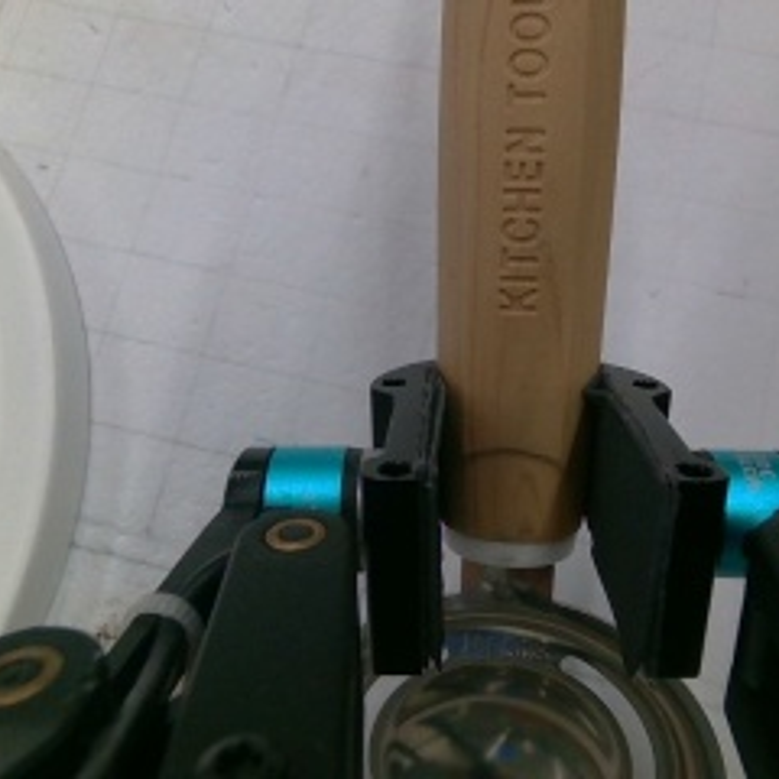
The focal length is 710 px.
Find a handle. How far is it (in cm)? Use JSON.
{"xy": [527, 212], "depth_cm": 8.8}
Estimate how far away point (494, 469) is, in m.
0.096
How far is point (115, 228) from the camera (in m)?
0.159
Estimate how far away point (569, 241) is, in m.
0.090
